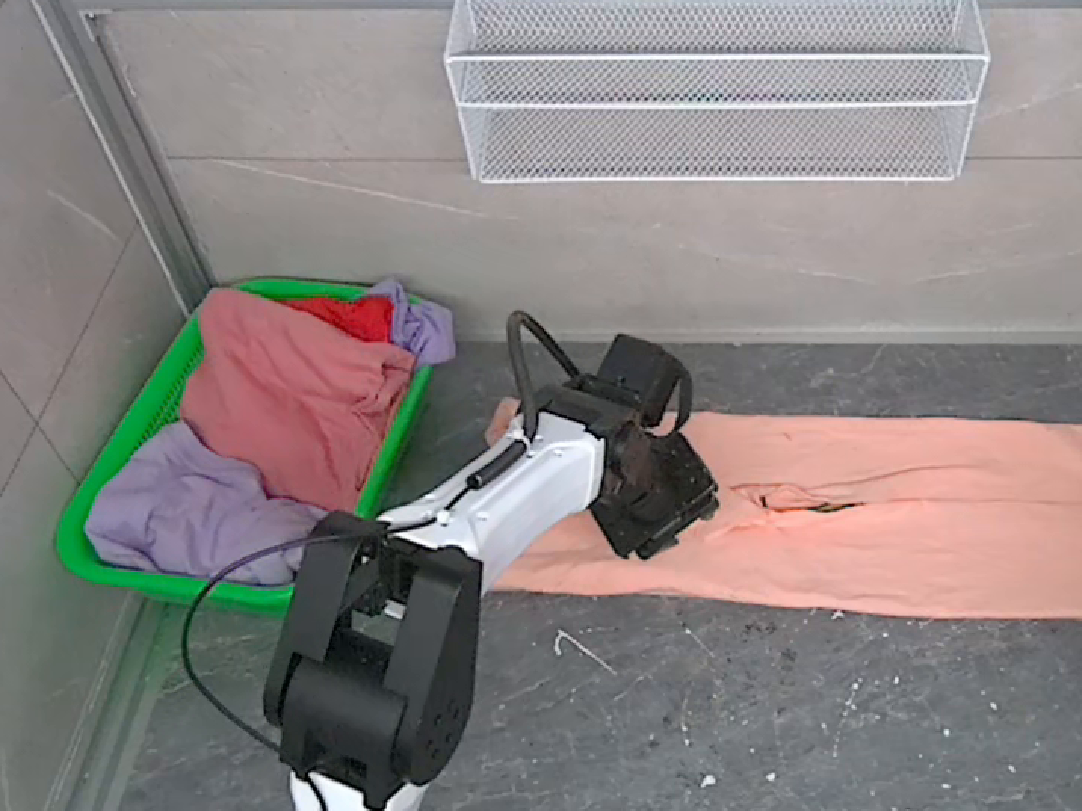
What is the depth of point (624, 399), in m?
0.817
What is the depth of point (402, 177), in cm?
109.7
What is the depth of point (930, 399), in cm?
118.5
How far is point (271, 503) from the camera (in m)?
1.022
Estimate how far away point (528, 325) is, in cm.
89.5
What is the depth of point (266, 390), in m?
1.074
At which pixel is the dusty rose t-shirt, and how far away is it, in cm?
(306, 402), 107.0 cm
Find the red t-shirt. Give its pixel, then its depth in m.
(372, 317), 1.077 m
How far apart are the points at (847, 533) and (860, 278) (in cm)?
30.6
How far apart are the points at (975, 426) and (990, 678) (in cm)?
28.7
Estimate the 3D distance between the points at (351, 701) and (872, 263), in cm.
78.0
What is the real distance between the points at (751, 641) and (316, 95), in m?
0.648
